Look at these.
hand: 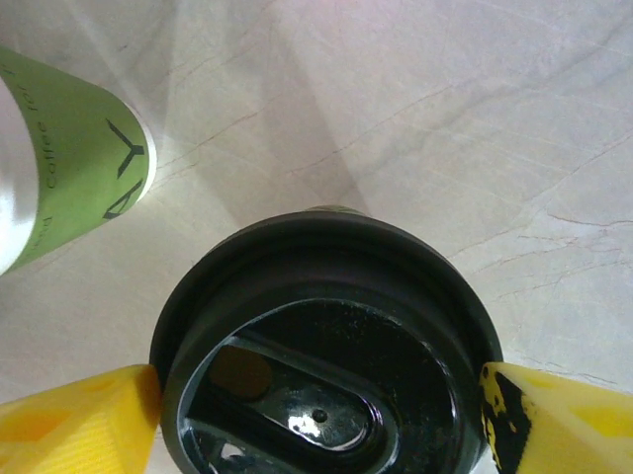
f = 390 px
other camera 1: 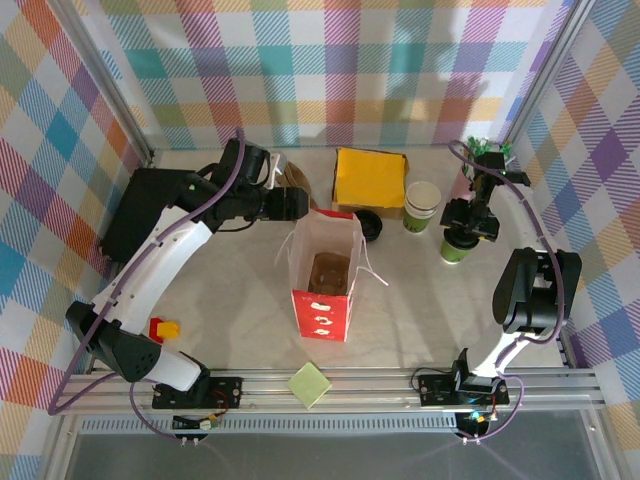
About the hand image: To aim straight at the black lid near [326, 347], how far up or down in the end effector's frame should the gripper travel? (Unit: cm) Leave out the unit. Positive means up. 1.2
